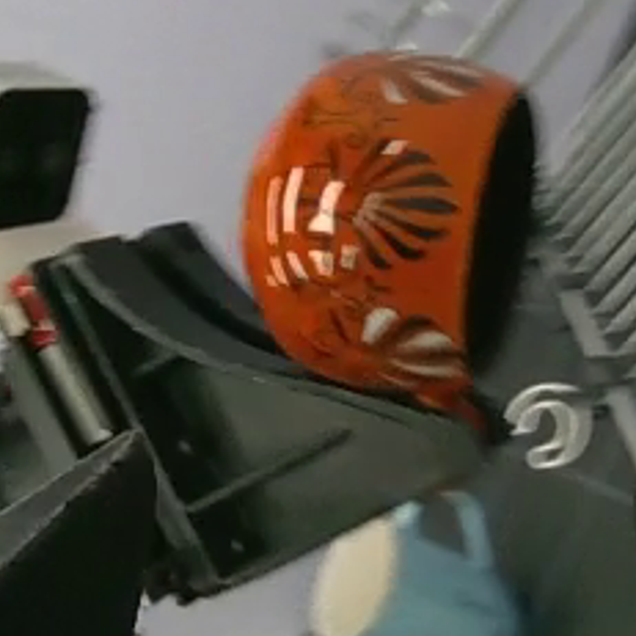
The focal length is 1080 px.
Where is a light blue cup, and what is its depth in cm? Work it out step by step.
Location: (417, 604)
Opposite edges: (318, 585), (505, 585)
Apparent span = 505 − 318 = 187 px
Physical span ≈ 11.6 cm
Distance = focal length × physical span / apparent span = 1080 × 11.6 / 187 = 67.0 cm
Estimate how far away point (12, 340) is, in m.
0.279
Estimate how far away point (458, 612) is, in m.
0.645
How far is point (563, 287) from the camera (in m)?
0.684
